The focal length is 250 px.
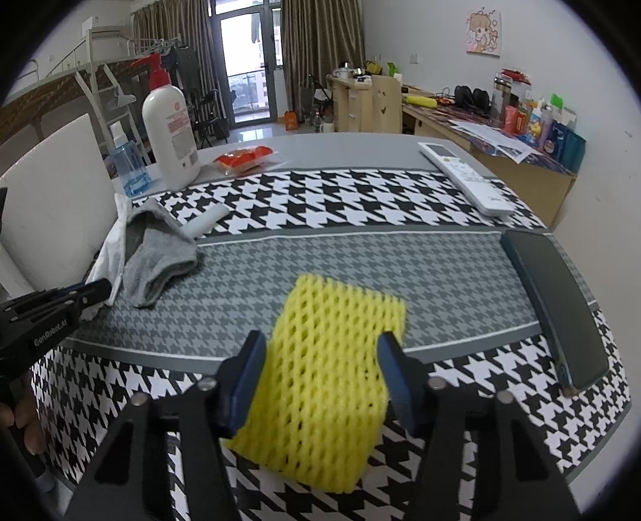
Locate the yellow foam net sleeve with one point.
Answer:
(332, 385)

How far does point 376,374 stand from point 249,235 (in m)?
0.149

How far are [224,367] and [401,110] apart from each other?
0.944m

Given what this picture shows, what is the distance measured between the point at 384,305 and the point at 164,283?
0.514 feet

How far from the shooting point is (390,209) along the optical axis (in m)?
0.218

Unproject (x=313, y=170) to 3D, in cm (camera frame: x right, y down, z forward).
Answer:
(-0.8, -12.2, 27.7)

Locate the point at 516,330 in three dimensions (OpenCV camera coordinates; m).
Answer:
(0.136, 0.040, 0.127)

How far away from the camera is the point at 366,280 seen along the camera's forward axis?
16.3cm

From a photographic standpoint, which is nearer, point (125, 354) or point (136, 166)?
point (125, 354)

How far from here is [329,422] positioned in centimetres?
9.4

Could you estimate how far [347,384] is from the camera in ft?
0.349

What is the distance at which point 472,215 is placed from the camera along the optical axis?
0.214 metres

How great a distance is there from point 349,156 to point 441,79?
1.560m

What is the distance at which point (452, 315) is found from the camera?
14.1 centimetres

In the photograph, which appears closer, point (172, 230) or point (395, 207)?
point (172, 230)

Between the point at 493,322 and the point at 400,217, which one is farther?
the point at 400,217

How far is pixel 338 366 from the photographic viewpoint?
11.3 centimetres

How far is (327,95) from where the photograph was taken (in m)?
2.308
